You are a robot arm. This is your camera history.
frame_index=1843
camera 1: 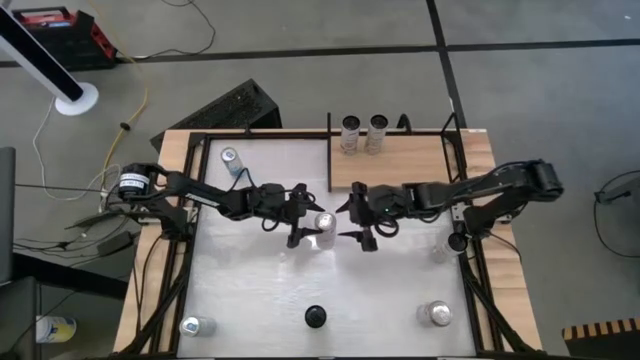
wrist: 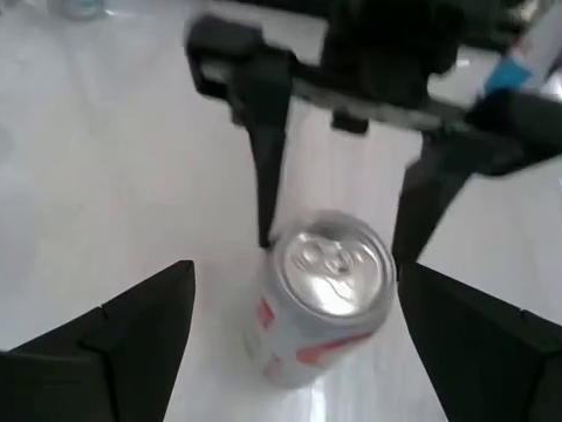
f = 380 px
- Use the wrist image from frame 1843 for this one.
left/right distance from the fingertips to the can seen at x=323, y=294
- 1.3 centimeters right
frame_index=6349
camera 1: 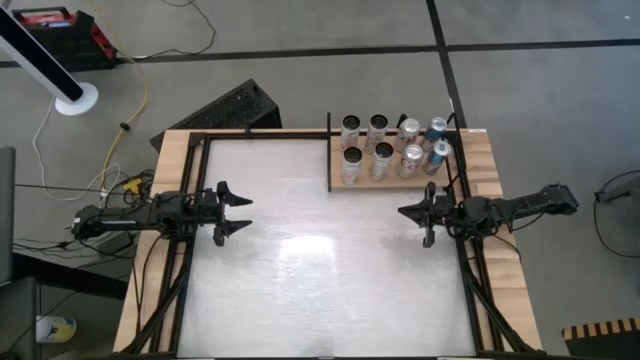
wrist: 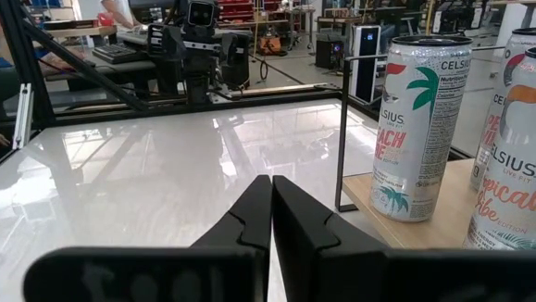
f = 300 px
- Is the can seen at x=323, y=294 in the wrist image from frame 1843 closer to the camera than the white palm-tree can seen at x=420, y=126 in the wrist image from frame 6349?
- Yes
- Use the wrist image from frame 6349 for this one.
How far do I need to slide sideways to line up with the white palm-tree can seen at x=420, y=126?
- 13.4 centimeters right
